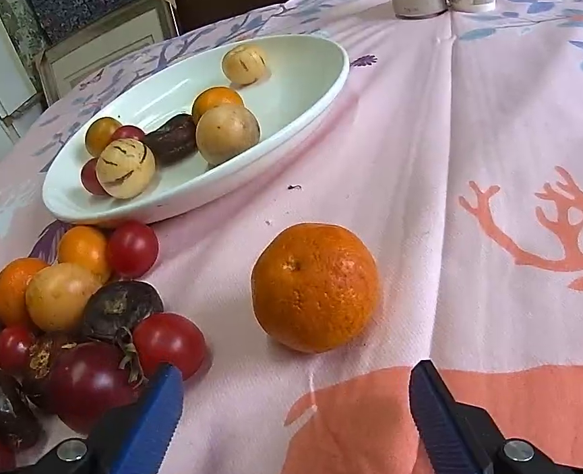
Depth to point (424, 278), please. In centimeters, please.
15.9 cm.
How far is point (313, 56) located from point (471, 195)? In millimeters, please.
202 mm.
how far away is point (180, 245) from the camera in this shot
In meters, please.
0.230 m.
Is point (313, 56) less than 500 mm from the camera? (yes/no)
Yes.
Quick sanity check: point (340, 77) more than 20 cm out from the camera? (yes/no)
Yes.
